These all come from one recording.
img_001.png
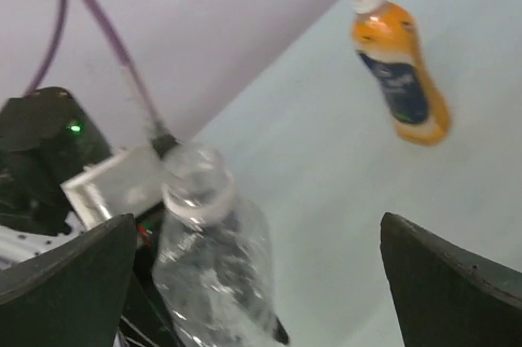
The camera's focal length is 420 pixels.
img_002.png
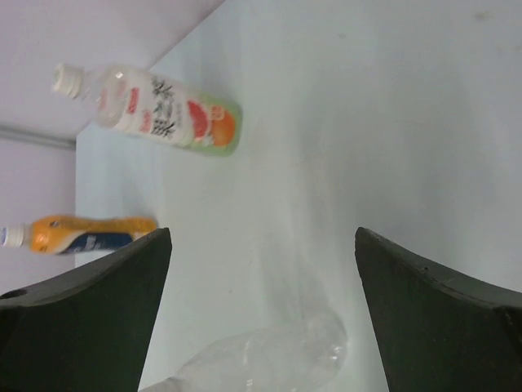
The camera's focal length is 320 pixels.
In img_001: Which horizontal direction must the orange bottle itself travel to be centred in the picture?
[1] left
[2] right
1

